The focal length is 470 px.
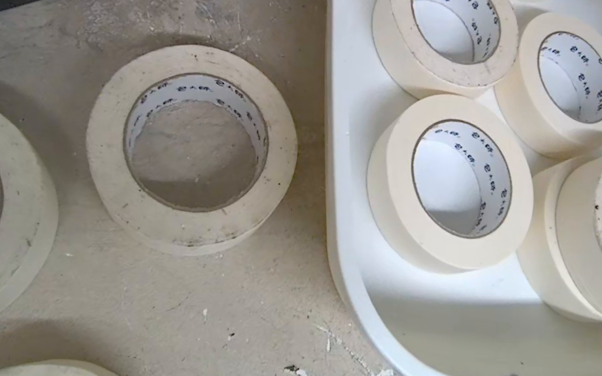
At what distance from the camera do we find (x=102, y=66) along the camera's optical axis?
31.5cm

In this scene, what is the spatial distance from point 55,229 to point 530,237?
1.012 feet

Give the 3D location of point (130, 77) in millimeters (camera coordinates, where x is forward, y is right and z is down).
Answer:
(281, -96, -61)

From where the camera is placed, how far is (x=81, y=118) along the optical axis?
1.002 ft

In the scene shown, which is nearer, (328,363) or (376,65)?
(328,363)

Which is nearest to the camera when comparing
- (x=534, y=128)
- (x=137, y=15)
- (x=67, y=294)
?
(x=67, y=294)

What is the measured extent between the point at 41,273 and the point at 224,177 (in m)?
0.110

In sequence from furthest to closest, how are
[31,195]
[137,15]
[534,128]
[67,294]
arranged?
[534,128] > [137,15] > [67,294] > [31,195]

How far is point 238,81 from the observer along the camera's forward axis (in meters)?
0.295

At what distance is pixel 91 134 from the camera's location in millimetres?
268

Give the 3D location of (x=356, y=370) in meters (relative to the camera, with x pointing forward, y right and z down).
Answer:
(0.309, 0.038, 0.107)

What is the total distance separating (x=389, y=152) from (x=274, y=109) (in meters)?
0.079

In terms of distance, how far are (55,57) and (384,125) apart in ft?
0.727

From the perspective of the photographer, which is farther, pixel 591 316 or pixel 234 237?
pixel 591 316

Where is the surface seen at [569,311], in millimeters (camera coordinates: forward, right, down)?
(335, 199, 85)

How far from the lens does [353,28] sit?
14.37 inches

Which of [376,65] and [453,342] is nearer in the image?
[453,342]

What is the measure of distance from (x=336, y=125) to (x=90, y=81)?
168 mm

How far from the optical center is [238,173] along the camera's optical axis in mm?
320

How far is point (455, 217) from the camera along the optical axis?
13.66 inches

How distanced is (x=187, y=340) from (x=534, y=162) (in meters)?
0.294

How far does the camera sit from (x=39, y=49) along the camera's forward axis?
309 millimetres

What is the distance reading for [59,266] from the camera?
0.935 feet
